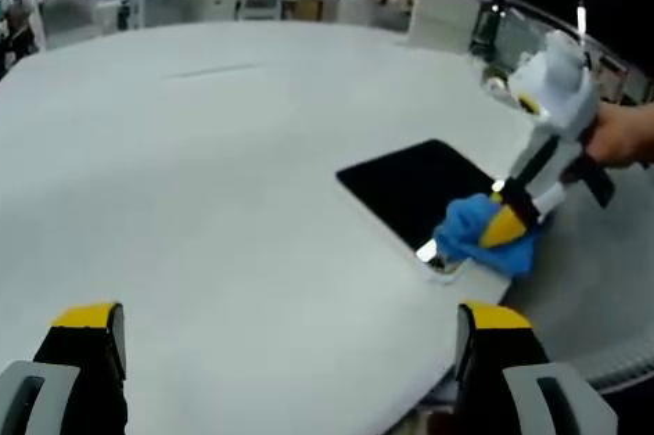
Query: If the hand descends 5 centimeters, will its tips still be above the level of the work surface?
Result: yes
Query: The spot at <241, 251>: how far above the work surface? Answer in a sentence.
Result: The spot at <241, 251> is 0 centimeters above the work surface.
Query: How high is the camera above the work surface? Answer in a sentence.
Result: The camera is 19 centimeters above the work surface.
